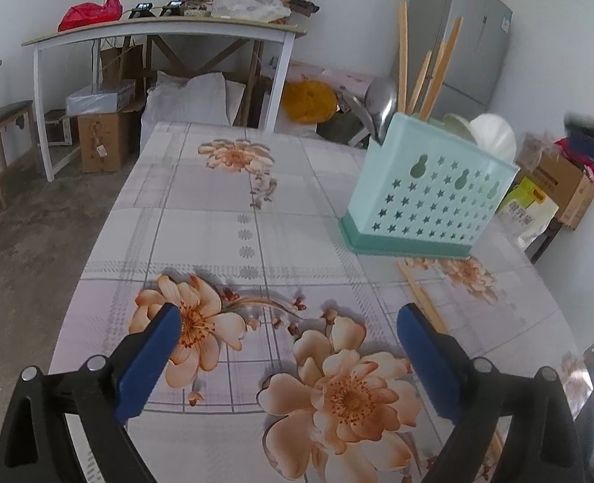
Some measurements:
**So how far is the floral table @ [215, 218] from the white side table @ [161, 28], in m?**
0.898 metres

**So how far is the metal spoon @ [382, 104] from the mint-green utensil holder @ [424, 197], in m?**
0.105 metres

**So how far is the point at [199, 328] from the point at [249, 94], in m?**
1.626 metres

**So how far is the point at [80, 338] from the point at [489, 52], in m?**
2.437 metres

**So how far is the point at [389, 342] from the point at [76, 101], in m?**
1.475 metres

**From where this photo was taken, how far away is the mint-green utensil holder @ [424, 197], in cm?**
26.1 centimetres

